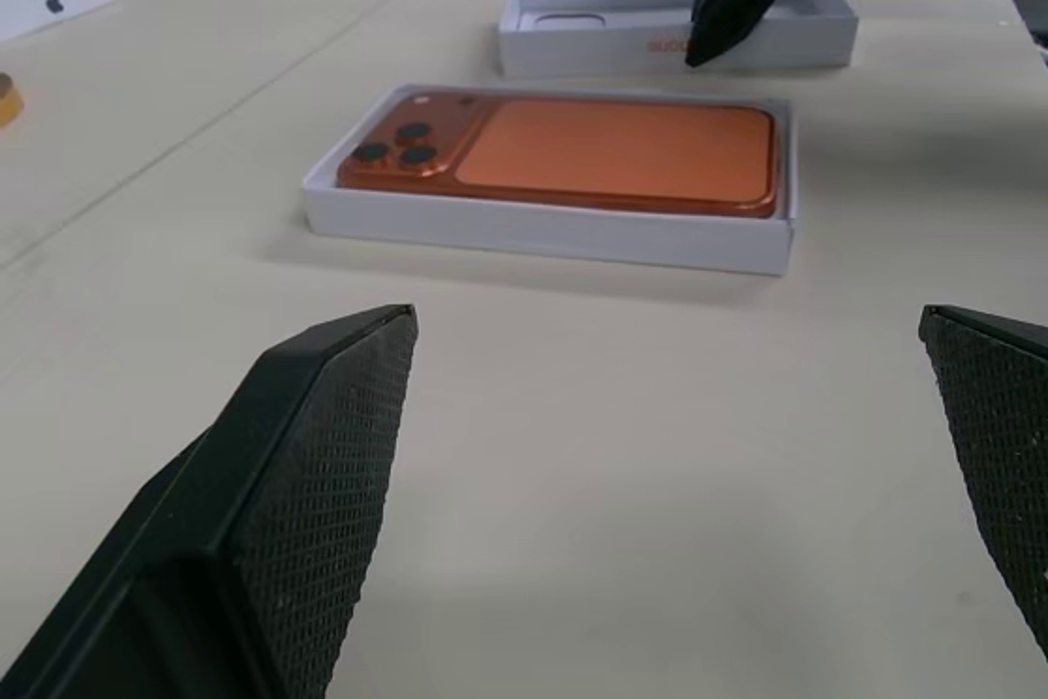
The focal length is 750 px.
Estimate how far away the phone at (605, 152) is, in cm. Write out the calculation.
Actual size ≈ 15.7 cm
Opposite edges: (367, 136), (779, 164)
Size in pixels = √((779 - 367)² + (164 - 136)²) = 413 px
Depth = focal length · actual size / size in pixels = 750 · 15.7 / 413 = 28.5 cm
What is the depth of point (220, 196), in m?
0.299
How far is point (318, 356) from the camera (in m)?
0.075
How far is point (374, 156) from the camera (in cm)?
27.1
